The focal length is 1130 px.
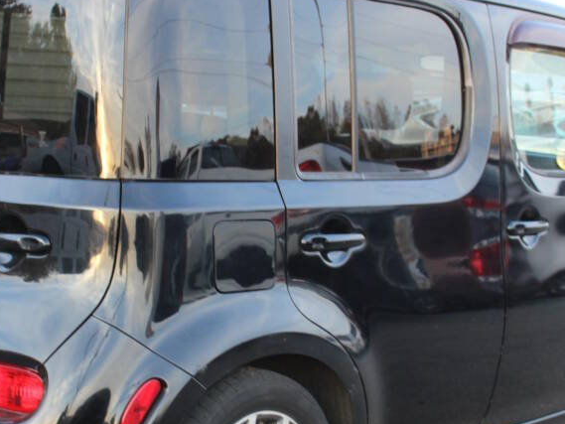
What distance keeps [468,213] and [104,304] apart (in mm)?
1559

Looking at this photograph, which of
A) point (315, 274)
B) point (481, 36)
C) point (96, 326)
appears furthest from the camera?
point (481, 36)

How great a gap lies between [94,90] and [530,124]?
1.99 meters

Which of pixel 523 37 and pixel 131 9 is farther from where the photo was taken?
pixel 523 37

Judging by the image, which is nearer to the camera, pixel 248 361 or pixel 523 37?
pixel 248 361

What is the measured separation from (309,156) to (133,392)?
99 centimetres

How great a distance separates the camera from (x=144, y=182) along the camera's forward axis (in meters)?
3.03

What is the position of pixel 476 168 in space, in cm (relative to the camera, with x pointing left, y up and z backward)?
(-69, 15, -407)

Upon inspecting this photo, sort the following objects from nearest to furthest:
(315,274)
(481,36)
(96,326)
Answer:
(96,326), (315,274), (481,36)

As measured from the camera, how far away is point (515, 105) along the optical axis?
169 inches

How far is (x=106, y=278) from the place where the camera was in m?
2.95

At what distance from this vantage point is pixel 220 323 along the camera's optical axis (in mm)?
3112

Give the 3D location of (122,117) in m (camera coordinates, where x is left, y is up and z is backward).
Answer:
(0.43, 0.25, -3.02)

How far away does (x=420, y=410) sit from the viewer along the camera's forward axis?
3879 mm

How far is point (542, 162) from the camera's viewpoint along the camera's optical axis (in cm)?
442

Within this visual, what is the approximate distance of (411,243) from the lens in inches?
149

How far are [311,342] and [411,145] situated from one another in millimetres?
868

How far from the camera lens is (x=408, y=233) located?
377 centimetres

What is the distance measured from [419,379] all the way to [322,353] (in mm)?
563

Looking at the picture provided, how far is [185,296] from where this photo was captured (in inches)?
121

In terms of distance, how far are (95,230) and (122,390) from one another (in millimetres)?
425

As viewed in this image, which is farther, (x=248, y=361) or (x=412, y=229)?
(x=412, y=229)

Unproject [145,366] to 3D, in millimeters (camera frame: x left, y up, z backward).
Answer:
(358, -405, -2932)
